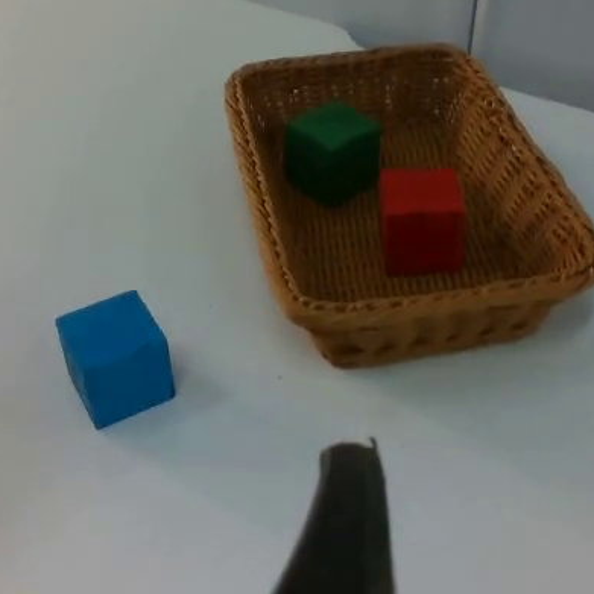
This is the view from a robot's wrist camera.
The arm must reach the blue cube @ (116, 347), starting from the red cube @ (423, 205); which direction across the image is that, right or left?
Left
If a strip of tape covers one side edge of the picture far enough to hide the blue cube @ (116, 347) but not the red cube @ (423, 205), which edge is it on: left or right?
Left
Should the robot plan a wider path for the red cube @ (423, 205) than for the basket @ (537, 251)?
No
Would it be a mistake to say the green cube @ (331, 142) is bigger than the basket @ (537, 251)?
Yes
